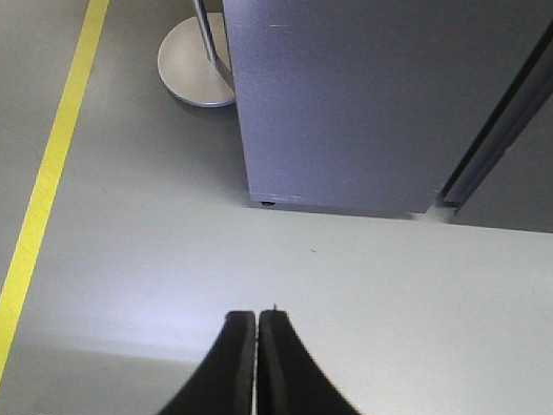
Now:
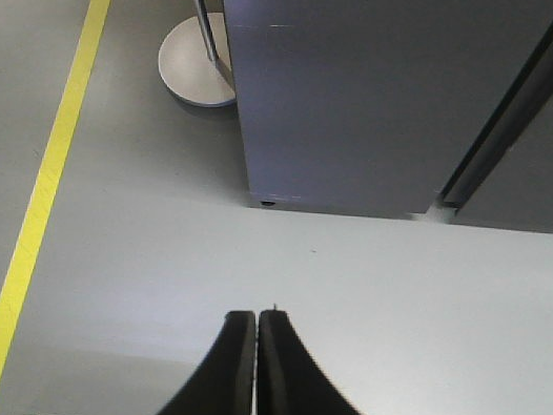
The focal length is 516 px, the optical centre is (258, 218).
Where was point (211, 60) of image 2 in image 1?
[211, 60]
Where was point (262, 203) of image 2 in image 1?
[262, 203]
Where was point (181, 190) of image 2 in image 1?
[181, 190]
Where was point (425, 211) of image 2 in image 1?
[425, 211]
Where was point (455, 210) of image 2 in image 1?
[455, 210]
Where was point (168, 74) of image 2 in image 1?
[168, 74]
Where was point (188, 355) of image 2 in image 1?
[189, 355]
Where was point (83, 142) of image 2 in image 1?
[83, 142]
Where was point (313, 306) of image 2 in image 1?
[314, 306]
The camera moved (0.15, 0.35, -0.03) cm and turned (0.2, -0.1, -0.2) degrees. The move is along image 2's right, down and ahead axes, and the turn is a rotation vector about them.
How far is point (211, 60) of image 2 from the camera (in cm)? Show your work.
Same point in image 1: (211, 60)
Lens distortion: small
With the camera's turn undone = (211, 60) rotated by (-0.2, 0.1, 0.2) degrees = (213, 62)
Disparity in x = 213 − 211 = 2 px, too small to triangulate
Depth by eye ≈ 135.0 cm
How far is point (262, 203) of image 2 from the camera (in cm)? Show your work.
Same point in image 1: (262, 203)
Lens distortion: small
With the camera's turn undone = (262, 203) rotated by (-0.2, 0.1, 0.2) degrees = (263, 205)
Disparity in y = 205 − 203 = 2 px, too small to triangulate
Depth by eye ≈ 116.6 cm
